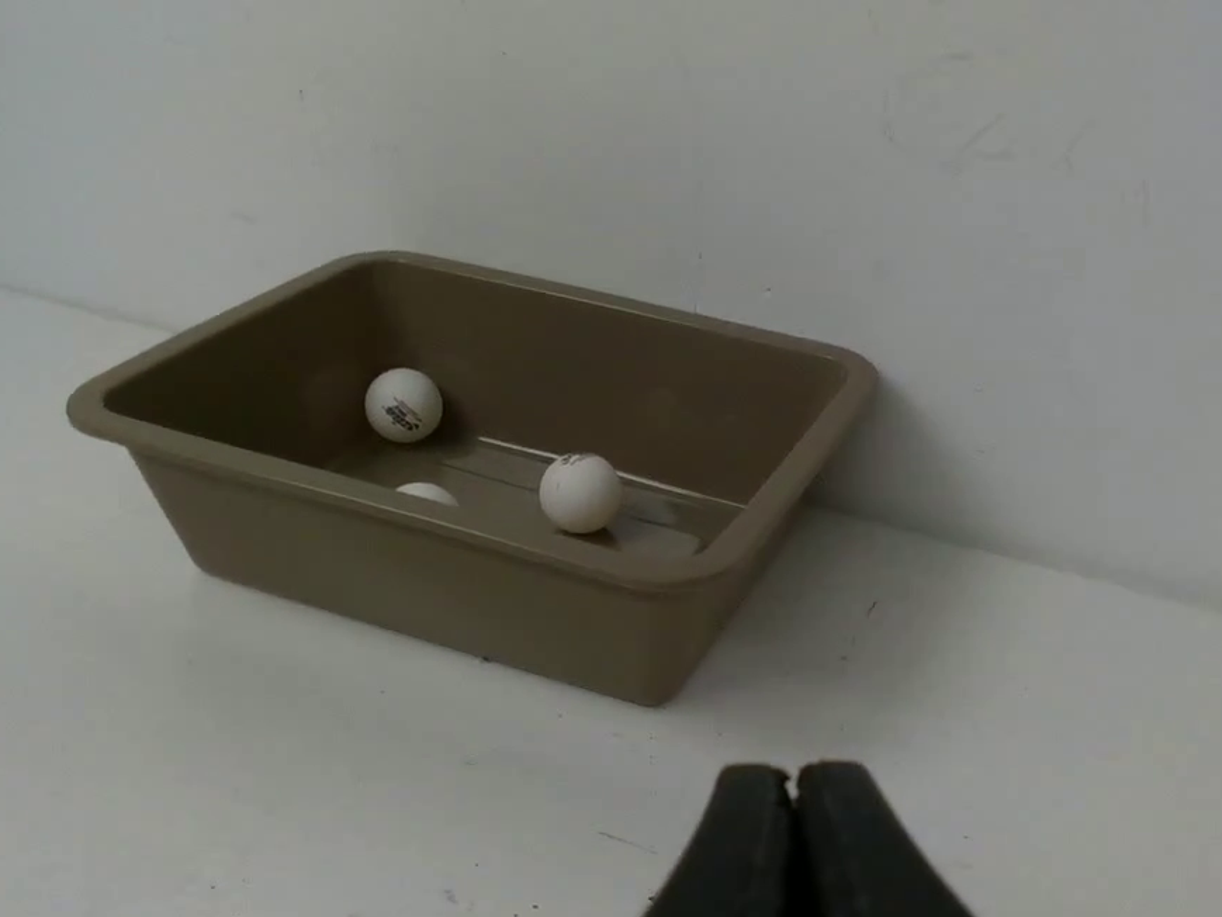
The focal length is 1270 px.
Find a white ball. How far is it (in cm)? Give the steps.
Location: (404, 405)
Endpoints: (364, 405), (442, 405)
Apparent span = 442 − 364 = 78 px
True span ≈ 3.8 cm
Distance = focal length × true span ÷ apparent span = 1270 × 3.8 ÷ 78 = 61.9 cm
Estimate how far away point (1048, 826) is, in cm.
49.6
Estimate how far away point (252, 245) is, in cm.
70.3
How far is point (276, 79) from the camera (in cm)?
65.2
